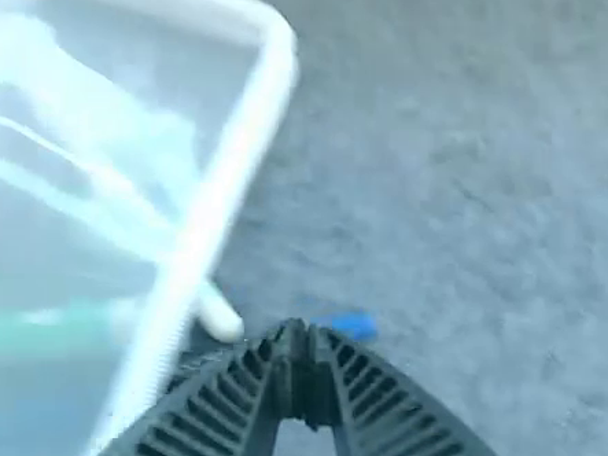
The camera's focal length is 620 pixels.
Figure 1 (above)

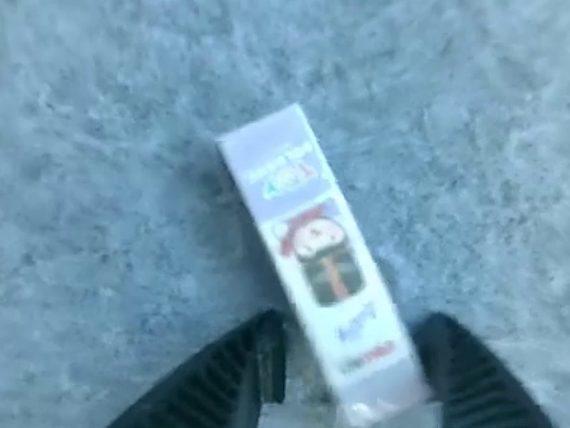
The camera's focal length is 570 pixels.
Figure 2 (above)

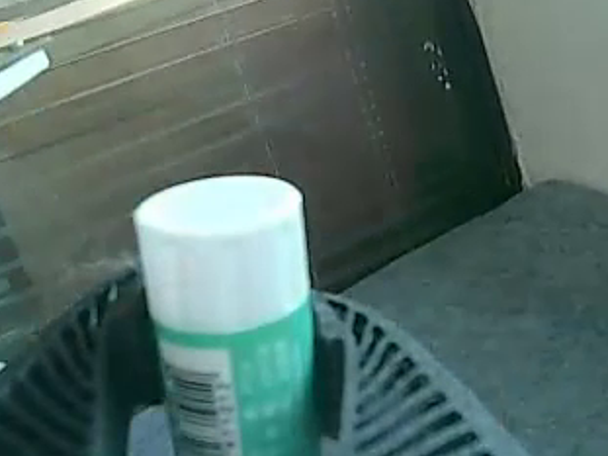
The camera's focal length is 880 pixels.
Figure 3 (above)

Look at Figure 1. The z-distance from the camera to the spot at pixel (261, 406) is 10.6 centimeters.
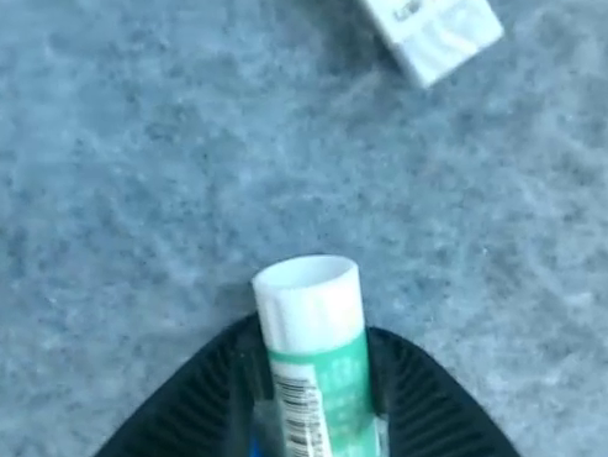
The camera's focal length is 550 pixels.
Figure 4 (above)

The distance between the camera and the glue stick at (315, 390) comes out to 10.4 centimeters.
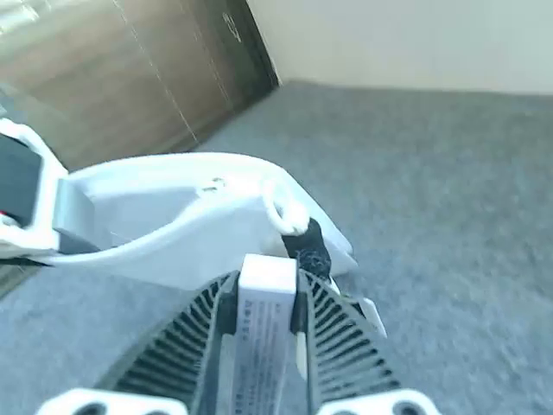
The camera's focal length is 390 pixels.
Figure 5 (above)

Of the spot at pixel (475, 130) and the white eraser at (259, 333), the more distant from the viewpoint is the spot at pixel (475, 130).
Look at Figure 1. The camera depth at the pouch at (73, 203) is 25.2 centimeters.
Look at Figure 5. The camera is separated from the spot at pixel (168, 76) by 59.7 centimeters.
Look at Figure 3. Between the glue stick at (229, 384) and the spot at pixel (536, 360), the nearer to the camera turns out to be the glue stick at (229, 384).
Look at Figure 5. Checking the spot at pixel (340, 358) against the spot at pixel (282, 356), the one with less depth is the spot at pixel (340, 358).
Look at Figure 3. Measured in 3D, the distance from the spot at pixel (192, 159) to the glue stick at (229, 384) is 50.1 centimeters.
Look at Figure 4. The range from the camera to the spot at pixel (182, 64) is 10.4 centimeters.
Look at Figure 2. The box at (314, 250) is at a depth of 10.0 centimeters.
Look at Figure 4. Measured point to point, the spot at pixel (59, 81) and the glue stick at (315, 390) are 7.4 centimeters apart.
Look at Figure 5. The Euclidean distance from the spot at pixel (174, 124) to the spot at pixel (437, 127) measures 39.8 centimeters.
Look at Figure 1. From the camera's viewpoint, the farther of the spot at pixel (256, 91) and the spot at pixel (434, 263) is the spot at pixel (256, 91).
